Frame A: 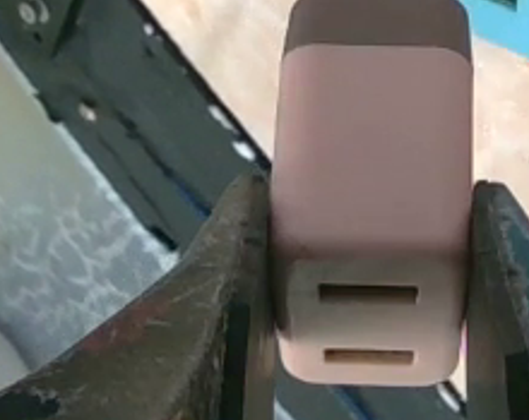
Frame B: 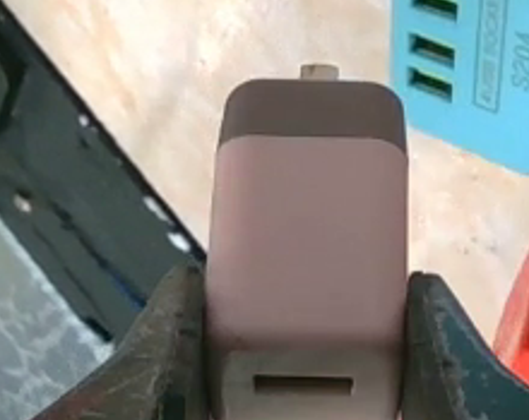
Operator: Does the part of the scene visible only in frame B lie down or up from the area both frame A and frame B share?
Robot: up
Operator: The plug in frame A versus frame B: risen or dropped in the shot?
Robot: risen
